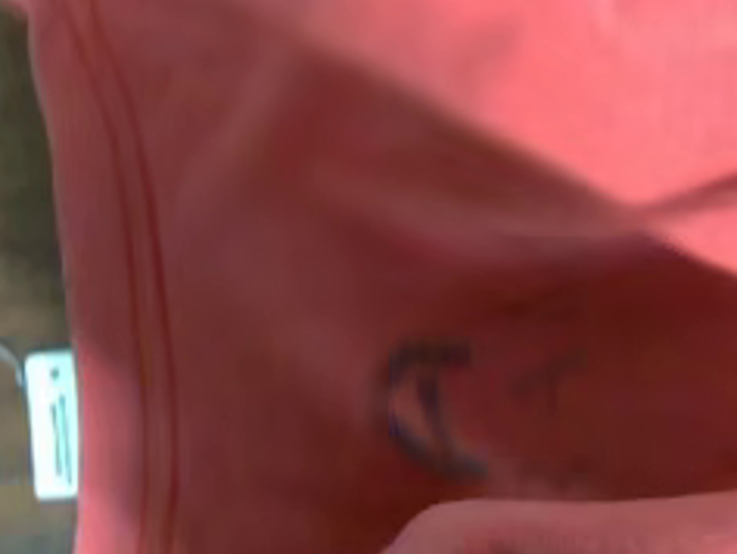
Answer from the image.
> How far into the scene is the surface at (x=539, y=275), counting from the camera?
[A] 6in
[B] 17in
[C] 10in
[C]
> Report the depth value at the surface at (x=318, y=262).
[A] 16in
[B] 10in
[B]
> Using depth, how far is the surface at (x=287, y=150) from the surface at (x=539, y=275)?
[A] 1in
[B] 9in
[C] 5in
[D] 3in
[D]
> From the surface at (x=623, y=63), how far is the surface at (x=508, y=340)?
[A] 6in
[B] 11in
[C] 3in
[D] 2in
[C]
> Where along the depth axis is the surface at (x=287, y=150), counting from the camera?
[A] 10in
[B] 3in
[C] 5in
[A]
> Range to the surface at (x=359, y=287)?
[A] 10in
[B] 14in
[A]
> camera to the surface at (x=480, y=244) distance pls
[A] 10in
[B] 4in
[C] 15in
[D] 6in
[A]
